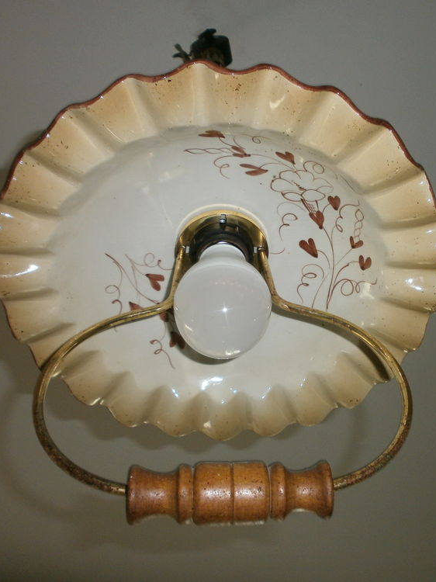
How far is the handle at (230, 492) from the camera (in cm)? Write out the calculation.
Edges: (126, 496), (334, 490)
Actual size ≈ 9.5 cm
Apparent size = sqrt((334 - 126)^2 + (496 - 490)^2) = 208 px
Focal length ≈ 600 px
Distance from the camera = focal length * actual size / apparent size = 600 * 9.5 / 208 = 27.4 cm
